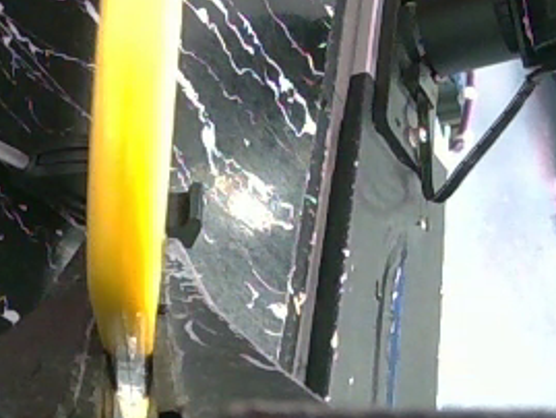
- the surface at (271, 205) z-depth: 381 millimetres
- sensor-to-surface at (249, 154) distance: 370 millimetres
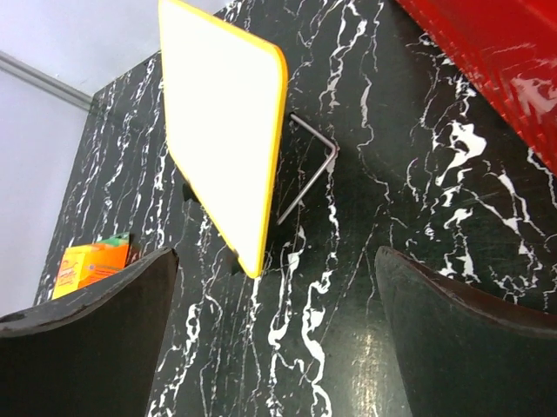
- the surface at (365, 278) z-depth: 296 millimetres
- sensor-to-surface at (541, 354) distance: 56 millimetres
